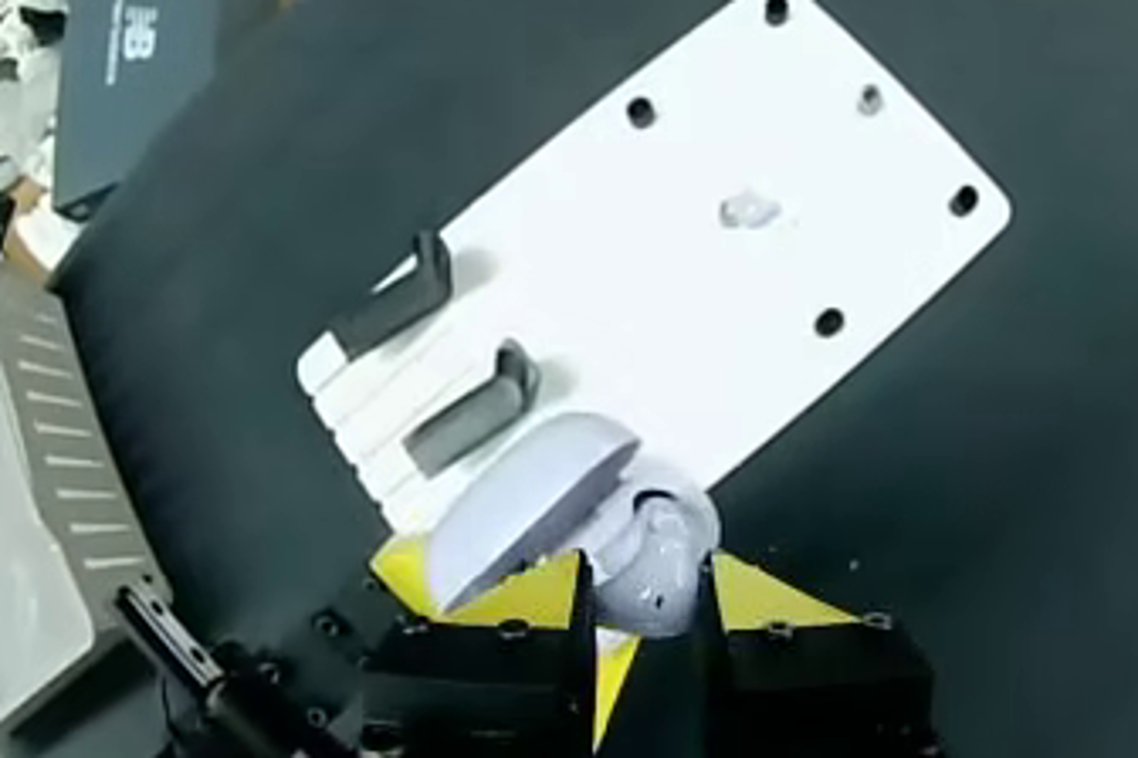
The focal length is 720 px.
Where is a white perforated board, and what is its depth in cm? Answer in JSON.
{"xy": [668, 252], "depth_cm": 29.7}
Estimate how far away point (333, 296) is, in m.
0.323
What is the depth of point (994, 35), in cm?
30.6
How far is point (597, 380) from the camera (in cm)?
29.1
